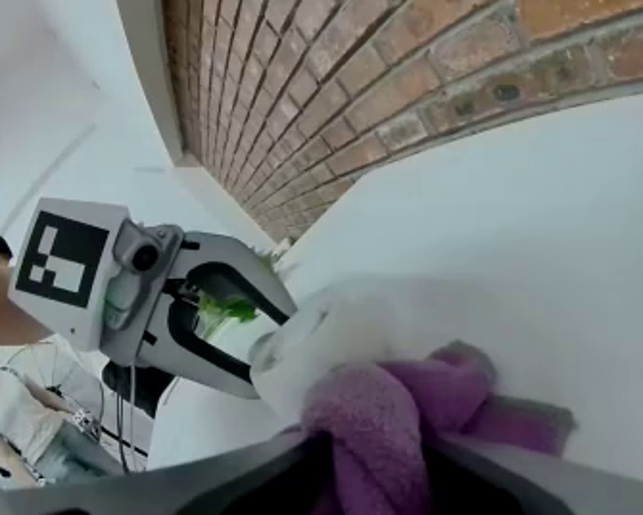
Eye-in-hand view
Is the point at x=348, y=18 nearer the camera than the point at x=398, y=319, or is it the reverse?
The point at x=398, y=319

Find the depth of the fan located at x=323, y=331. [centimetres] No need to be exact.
Approx. 13 centimeters

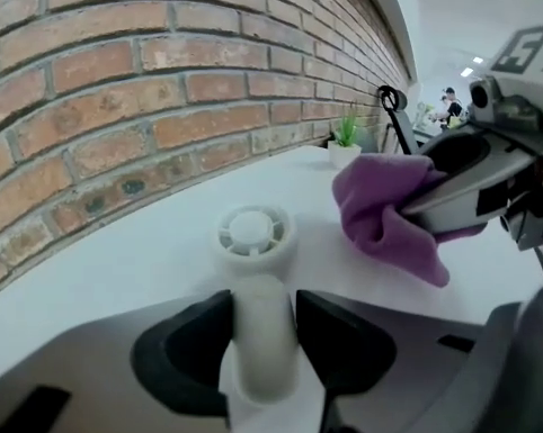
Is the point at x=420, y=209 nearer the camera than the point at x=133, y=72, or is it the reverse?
The point at x=420, y=209

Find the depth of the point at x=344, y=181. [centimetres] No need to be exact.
Approx. 13 centimeters

